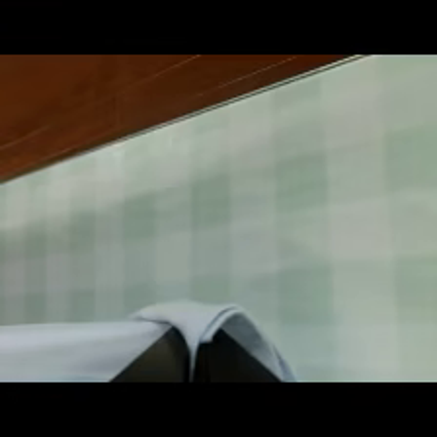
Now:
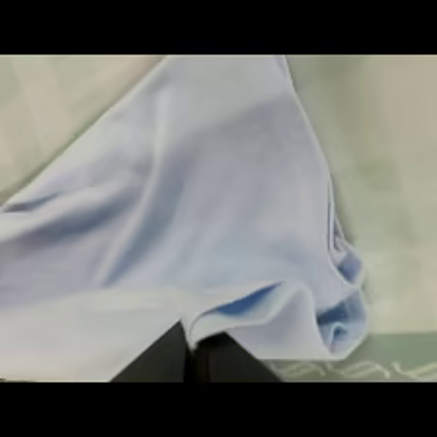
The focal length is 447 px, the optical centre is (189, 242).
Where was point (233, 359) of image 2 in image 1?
on the gripper
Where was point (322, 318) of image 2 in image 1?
out of view
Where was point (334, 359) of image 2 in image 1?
out of view
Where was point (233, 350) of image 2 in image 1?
on the gripper
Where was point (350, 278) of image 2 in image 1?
out of view
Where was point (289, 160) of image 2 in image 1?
out of view
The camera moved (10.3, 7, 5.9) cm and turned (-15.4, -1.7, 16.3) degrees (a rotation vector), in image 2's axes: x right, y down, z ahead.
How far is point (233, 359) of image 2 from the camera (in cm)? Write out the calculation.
In image 1: it moves with the camera, so can't triangulate
Estimated depth ≈ 14.7 cm
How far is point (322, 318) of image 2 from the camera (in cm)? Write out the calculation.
In image 1: out of view, so can't triangulate
Estimated depth ≈ 23.8 cm
